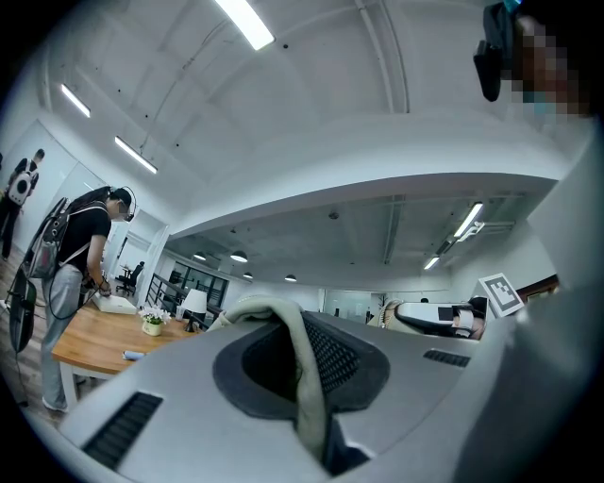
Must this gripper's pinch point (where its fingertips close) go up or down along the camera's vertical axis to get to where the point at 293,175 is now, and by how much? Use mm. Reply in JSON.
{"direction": "up", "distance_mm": 812}

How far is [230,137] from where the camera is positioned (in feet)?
7.072

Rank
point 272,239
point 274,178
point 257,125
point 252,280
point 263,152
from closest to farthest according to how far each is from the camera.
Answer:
point 274,178 < point 257,125 < point 263,152 < point 272,239 < point 252,280

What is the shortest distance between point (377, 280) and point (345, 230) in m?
3.080

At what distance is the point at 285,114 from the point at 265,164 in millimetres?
866

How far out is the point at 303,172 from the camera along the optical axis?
1476 millimetres

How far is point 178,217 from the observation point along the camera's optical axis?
10.492 ft

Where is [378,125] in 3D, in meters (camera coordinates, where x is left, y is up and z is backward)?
(-0.967, 1.418, -1.305)

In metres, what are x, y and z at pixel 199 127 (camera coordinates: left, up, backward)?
(1.915, 2.210, -1.951)

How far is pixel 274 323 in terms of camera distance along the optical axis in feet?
0.287

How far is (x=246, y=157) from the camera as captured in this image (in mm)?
2511

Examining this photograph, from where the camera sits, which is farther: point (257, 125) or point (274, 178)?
point (257, 125)

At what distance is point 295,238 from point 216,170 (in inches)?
109.04

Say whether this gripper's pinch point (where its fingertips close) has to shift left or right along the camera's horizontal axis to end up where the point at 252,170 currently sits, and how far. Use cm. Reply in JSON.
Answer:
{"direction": "left", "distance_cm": 79.9}

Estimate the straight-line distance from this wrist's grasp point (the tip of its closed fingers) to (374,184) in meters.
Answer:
1.195

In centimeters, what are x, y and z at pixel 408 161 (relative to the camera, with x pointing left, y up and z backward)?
(-90.9, 67.5, -92.2)

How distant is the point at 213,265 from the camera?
559.6 centimetres

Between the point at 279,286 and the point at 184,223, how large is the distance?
4.756 metres

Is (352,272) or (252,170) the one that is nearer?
(252,170)

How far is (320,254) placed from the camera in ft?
15.722

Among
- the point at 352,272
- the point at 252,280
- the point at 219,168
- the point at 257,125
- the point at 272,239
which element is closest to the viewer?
the point at 257,125

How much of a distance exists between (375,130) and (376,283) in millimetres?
5283

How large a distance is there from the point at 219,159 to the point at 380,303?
715.4 centimetres

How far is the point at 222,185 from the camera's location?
259.2 centimetres

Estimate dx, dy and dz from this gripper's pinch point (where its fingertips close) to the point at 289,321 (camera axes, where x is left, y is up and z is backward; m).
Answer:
(0.015, -0.001, 0.019)

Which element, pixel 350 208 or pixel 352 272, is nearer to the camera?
pixel 350 208

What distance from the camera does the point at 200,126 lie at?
1.938 meters
